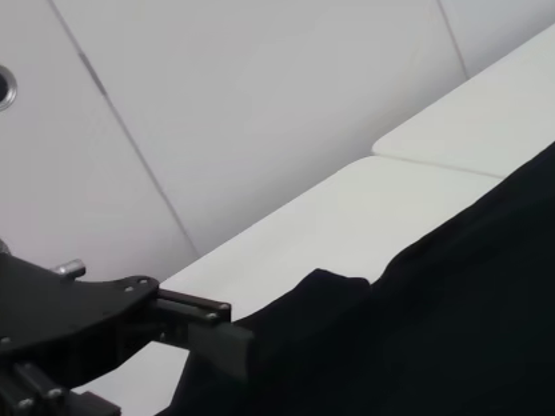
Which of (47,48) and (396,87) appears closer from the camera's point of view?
(47,48)

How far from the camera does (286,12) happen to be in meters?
0.85

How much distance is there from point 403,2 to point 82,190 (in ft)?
1.33

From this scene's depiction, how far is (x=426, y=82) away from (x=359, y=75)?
0.09 m

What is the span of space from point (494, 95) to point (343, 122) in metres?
0.17

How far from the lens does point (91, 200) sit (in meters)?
0.81

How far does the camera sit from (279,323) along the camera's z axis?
0.61 meters

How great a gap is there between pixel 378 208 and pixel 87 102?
29.9 cm

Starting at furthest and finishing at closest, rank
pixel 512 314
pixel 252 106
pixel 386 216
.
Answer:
pixel 252 106
pixel 386 216
pixel 512 314

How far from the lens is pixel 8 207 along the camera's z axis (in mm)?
781

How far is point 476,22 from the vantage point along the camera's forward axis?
942mm

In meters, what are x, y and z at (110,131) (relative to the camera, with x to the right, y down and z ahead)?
(-0.162, -0.075, 0.802)

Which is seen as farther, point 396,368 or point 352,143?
point 352,143

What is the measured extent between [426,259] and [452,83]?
0.42 meters

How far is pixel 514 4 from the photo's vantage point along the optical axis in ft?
3.14

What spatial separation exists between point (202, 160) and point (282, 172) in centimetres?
9.1

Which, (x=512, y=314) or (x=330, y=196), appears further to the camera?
(x=330, y=196)

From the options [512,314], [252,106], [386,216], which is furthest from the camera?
[252,106]

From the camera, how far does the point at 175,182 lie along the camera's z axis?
2.738ft

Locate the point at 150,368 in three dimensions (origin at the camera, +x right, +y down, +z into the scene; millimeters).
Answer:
(-98, 124, 645)

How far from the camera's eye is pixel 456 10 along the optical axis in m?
0.93

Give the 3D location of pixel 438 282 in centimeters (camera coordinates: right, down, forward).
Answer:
(11.0, 5.1, 55.0)

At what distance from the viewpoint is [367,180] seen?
788 mm
